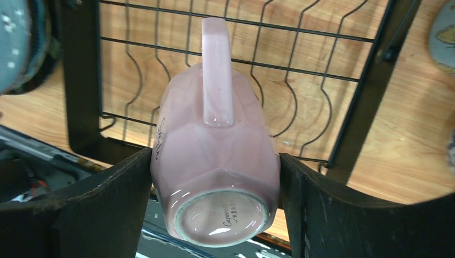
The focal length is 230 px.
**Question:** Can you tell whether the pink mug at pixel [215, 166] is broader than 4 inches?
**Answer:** nope

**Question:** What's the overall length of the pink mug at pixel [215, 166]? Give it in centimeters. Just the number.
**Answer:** 11.3

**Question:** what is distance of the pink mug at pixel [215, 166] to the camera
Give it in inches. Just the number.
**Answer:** 4.1

